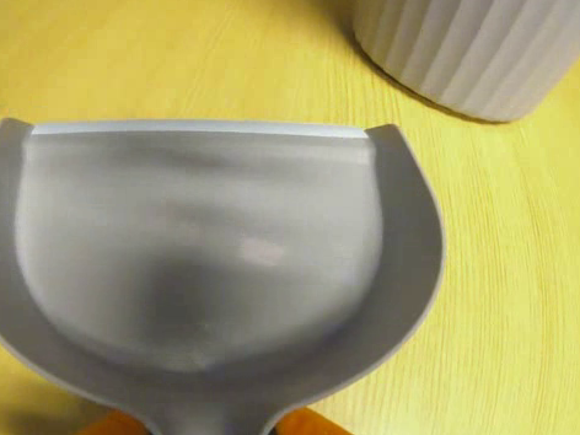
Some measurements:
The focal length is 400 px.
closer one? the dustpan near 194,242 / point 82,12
dustpan near 194,242
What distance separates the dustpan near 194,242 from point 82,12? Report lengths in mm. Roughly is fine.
325
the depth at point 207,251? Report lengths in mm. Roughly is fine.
171
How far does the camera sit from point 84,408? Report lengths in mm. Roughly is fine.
147
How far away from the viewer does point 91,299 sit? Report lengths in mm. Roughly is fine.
150
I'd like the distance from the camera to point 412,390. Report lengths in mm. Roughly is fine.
176
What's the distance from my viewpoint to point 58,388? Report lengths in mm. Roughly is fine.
150
